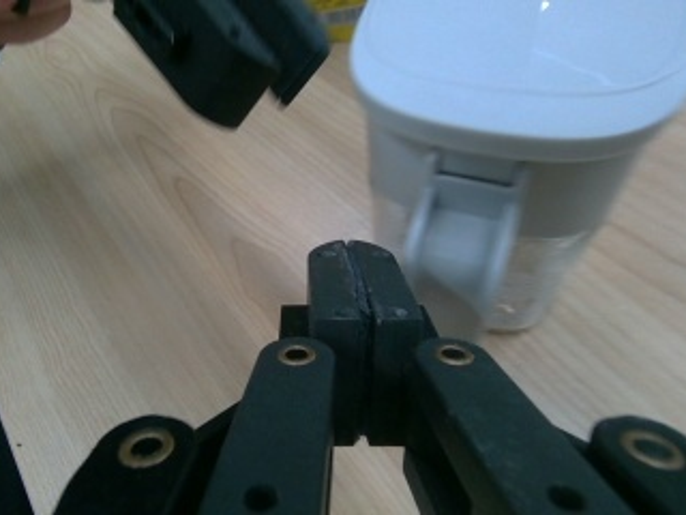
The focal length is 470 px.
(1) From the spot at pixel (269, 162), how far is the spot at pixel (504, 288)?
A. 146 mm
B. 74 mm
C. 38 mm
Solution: A
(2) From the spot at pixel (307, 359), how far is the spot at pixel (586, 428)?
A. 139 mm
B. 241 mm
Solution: A
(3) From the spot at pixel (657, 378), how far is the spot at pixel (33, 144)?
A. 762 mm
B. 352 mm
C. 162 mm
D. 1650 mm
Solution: B
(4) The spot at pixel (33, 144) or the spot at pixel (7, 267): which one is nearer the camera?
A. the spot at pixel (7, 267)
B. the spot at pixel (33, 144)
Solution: A
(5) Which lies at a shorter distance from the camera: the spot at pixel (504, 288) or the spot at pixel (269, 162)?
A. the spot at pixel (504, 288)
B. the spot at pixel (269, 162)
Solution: A
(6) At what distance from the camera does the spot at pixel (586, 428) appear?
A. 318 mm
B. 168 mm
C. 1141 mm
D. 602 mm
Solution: B
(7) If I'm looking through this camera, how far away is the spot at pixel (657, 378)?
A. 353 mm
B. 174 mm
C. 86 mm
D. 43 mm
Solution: B
